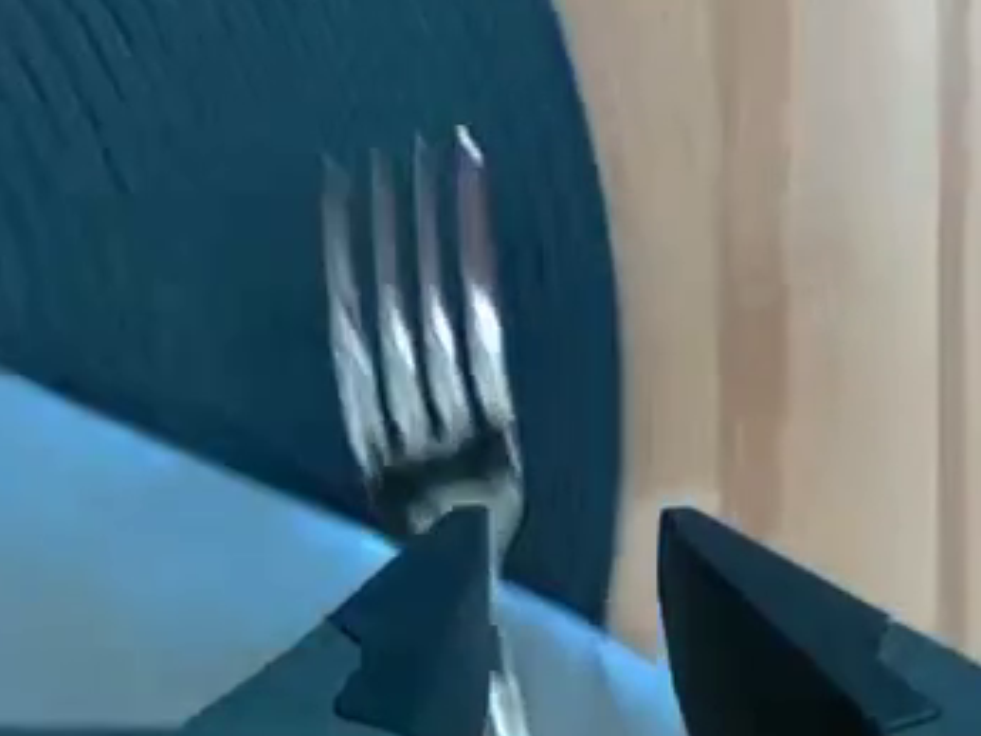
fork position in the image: x=419, y=345
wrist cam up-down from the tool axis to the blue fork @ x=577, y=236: Not found
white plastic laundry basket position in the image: White plastic laundry basket not visible
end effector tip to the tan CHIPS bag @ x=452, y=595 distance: No tan CHIPS bag in this image
